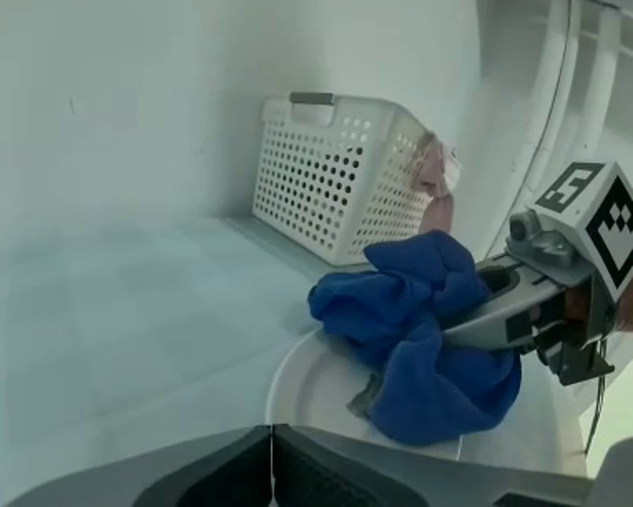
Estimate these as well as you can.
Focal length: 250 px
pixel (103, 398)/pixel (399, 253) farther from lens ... pixel (399, 253)
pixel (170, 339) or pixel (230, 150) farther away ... pixel (230, 150)
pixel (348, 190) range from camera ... 341 millimeters
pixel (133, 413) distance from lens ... 98 millimeters
